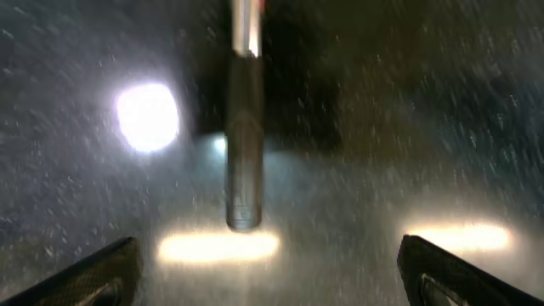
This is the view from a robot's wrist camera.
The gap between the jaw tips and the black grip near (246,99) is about 0.053 m.
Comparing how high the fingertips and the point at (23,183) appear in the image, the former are lower.
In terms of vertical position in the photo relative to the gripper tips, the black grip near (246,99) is further up.
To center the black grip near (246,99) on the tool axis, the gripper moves 0.010 m to the left and 0.043 m up.
